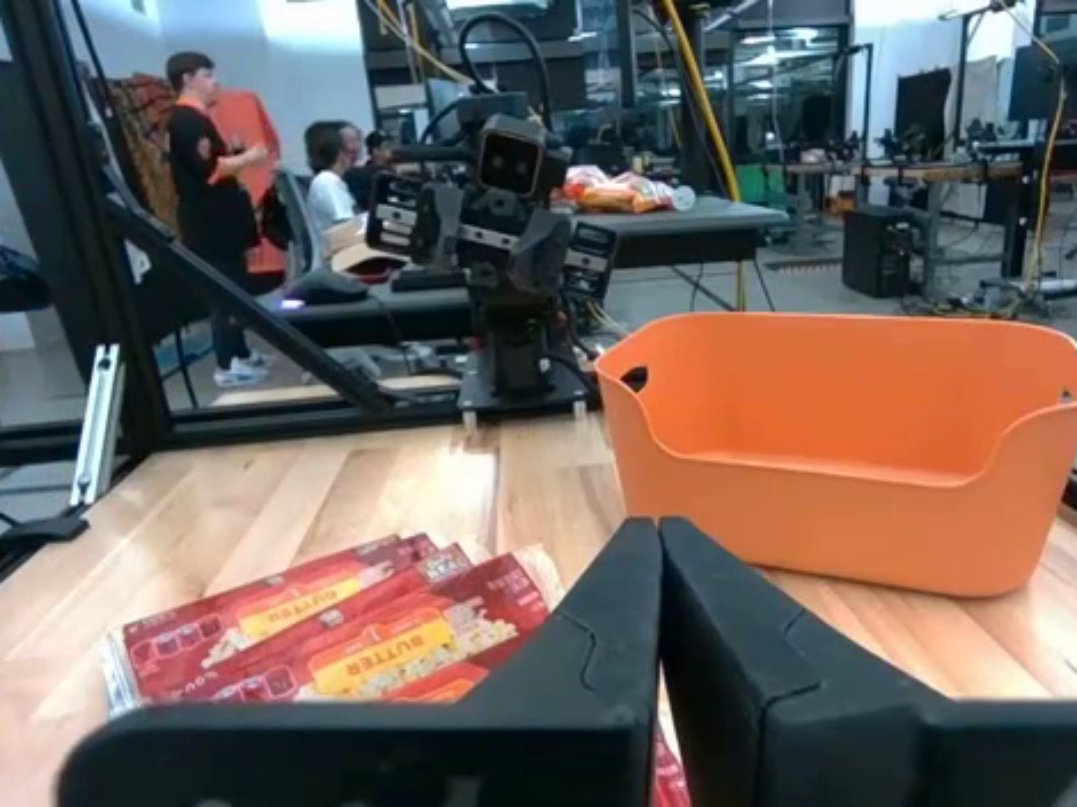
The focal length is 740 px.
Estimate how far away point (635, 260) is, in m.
1.036
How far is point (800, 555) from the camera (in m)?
0.421
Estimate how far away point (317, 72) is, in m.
3.956
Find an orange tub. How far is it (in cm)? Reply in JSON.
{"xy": [855, 439], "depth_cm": 55.2}
